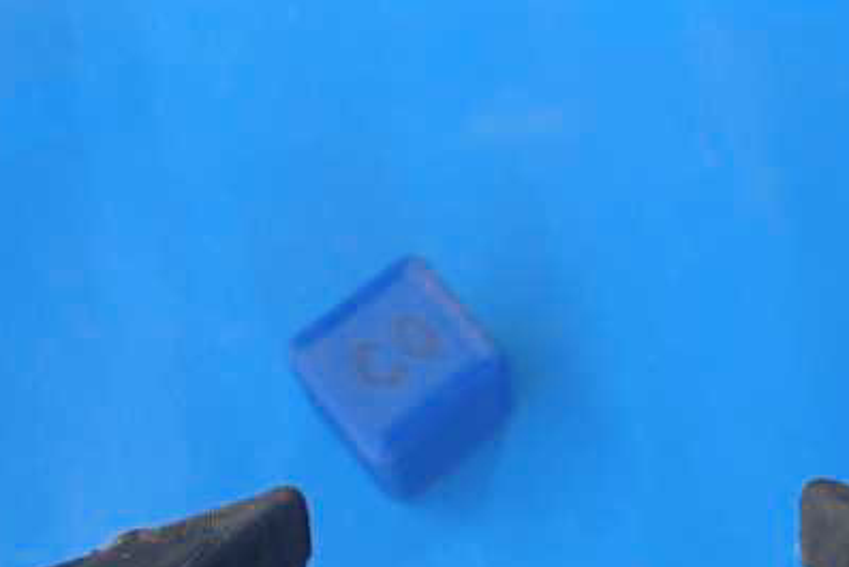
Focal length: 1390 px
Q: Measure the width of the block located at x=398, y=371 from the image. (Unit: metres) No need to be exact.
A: 0.04
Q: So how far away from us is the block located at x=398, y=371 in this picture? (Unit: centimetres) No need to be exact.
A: 34
